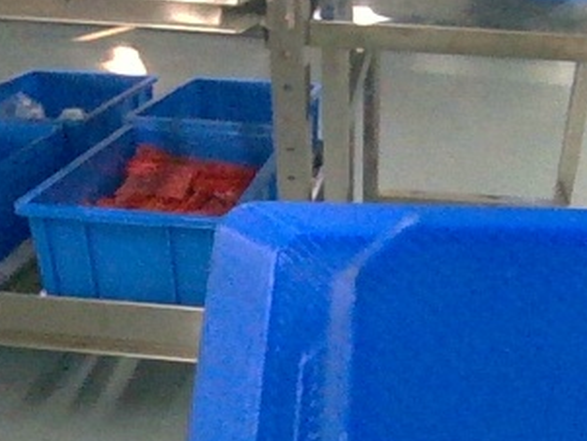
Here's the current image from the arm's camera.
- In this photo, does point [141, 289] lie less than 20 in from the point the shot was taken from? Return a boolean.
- false
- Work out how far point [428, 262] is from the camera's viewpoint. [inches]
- 2.5 in
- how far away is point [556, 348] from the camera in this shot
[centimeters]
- 6.1 cm
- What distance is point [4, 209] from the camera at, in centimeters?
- 147.4 cm
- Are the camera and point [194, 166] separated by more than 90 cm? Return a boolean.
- true
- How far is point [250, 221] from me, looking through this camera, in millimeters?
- 72 mm
